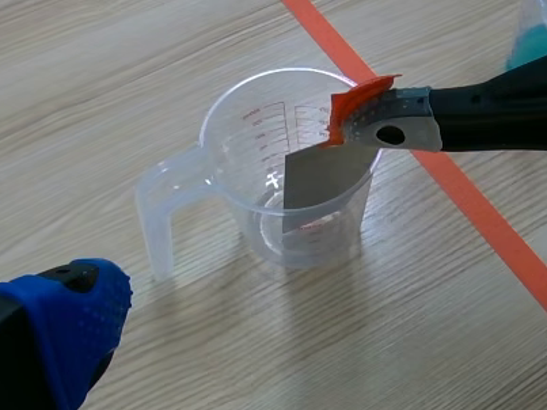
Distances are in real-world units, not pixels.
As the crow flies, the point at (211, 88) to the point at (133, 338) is 197 millimeters.
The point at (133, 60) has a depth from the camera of 435 millimeters.
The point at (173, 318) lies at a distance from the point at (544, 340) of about 217 millimeters.
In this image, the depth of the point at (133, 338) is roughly 313 millimeters.
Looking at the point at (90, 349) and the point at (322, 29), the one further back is the point at (322, 29).
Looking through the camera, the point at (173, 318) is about 318 millimeters away.
